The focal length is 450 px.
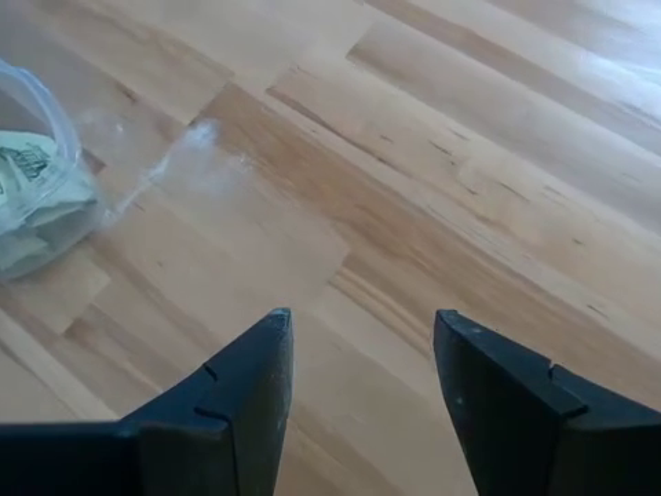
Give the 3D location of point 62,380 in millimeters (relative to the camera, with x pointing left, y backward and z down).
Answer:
(124, -203, 61)

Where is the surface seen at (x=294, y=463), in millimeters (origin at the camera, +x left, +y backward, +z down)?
(16, -190, 92)

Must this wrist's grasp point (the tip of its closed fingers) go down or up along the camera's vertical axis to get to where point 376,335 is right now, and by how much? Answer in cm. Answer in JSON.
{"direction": "down", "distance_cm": 2.2}

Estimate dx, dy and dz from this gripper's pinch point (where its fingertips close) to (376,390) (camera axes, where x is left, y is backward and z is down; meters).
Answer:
(-0.011, -0.091, 0.045)

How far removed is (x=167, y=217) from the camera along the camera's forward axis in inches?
9.08

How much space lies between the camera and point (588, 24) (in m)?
0.27

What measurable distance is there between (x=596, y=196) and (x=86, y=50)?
1.001 feet

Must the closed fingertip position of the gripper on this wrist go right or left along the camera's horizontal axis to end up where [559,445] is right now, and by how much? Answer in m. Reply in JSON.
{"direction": "right", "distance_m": 0.021}

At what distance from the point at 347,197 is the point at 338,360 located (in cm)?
8.3

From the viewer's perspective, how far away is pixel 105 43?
10.68 inches

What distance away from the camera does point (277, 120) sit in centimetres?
25.0

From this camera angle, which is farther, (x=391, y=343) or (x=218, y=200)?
(x=218, y=200)

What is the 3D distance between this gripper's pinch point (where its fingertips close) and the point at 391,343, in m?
0.10

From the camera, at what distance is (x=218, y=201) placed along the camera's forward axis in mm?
233

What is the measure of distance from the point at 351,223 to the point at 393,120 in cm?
6.6

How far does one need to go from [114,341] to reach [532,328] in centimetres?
19.6

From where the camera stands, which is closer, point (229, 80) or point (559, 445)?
point (559, 445)

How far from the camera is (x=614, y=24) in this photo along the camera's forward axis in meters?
0.27

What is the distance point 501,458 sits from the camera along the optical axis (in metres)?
0.07

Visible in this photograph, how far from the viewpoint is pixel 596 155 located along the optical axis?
0.784 feet

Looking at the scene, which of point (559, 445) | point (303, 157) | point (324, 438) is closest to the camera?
point (559, 445)

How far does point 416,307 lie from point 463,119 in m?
0.11

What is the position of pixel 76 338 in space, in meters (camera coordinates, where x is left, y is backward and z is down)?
(0.121, -0.210, 0.043)

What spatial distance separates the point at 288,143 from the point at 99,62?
13.1 centimetres

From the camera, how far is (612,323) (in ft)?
0.69

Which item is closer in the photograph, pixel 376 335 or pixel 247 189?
pixel 376 335

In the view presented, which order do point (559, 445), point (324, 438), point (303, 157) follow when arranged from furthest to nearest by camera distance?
point (303, 157)
point (324, 438)
point (559, 445)
